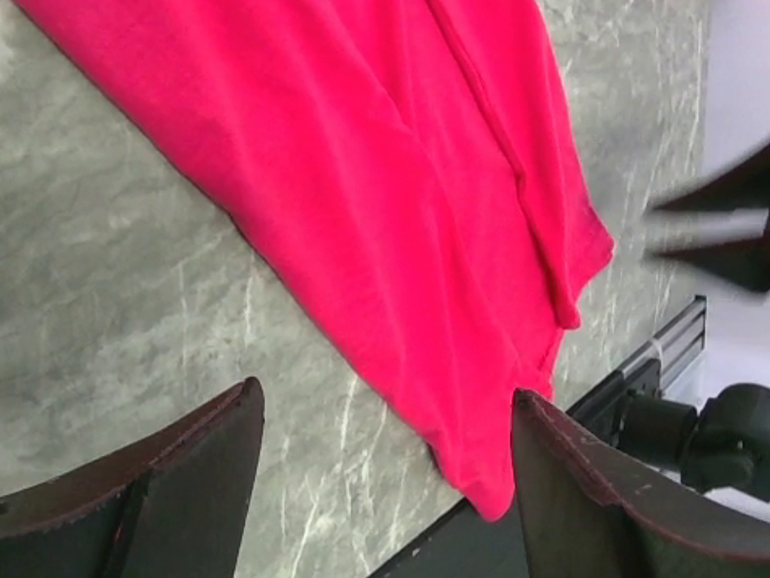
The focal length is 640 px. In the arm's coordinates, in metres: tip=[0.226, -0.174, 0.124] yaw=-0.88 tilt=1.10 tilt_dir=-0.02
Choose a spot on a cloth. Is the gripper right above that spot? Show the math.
Cloth: at (353, 85)
Where the gripper would land: (134, 343)
Offset right in the picture ~ 0.091 m
Offset up in the picture ~ 0.100 m
Picture right, in the arm's axes = (cos(yaw), sin(yaw)) = (cos(-0.88), sin(-0.88)) = (0.637, -0.771)
Picture up, in the arm's axes = (-sin(yaw), cos(yaw)) = (0.771, 0.637)
Move = offset right * picture right + offset up * picture up = 0.091 * (0.637, -0.771) + 0.100 * (0.771, 0.637) = (0.135, -0.006) m
Target = tip + move = (0.226, -0.174) + (0.135, -0.006) = (0.361, -0.180) m
Length of the move = sqrt(0.135**2 + (-0.006)**2) = 0.135 m
Lined up (within 0.02 m)? 0.135 >= 0.02, so no
